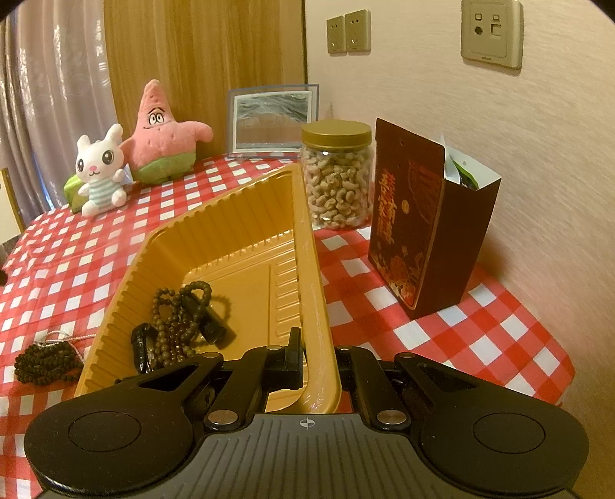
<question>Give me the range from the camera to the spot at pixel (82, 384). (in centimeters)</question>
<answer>13.8 centimeters</answer>
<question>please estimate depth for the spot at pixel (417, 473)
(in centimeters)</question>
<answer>3.9 centimeters</answer>
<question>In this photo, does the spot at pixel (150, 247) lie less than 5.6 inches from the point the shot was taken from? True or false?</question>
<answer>false</answer>
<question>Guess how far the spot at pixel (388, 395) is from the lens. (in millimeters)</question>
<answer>64 millimeters</answer>
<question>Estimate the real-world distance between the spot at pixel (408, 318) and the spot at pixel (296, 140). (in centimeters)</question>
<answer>47.8 centimeters</answer>
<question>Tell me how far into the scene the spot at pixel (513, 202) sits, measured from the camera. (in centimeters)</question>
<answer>24.9 centimeters</answer>
